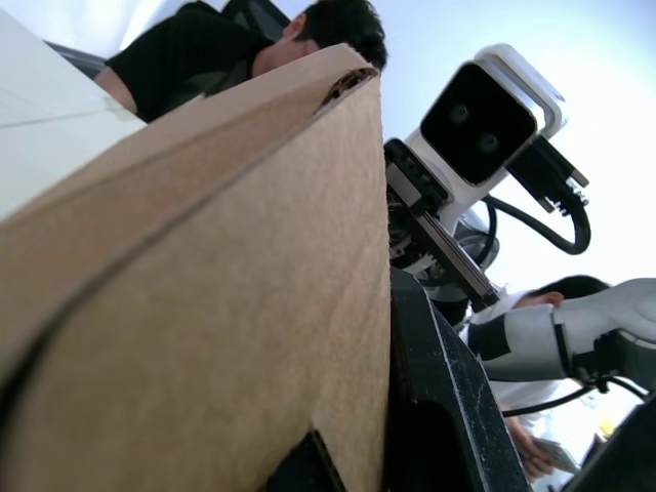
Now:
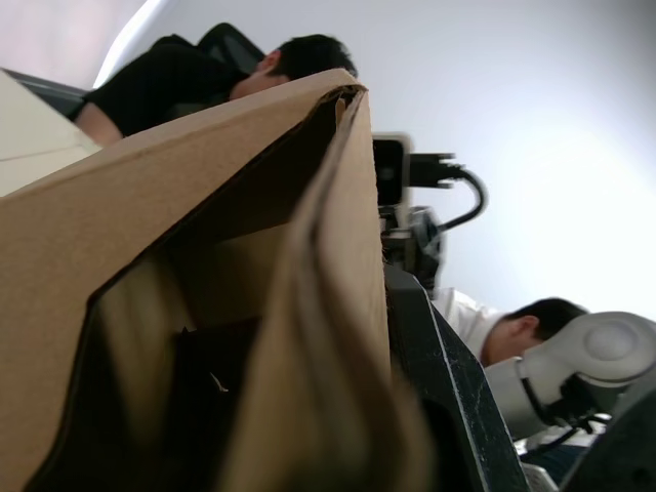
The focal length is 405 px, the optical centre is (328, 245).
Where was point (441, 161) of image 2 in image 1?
moved
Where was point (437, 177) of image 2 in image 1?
moved
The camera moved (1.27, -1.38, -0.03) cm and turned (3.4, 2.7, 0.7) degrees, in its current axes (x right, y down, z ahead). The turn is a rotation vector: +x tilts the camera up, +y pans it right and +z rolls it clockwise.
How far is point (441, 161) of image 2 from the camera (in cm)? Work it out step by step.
Same point in image 1: it moved, so can't triangulate
Depth ≈ 24.3 cm
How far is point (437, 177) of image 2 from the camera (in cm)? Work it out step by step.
Same point in image 1: it moved, so can't triangulate
Depth ≈ 24.0 cm
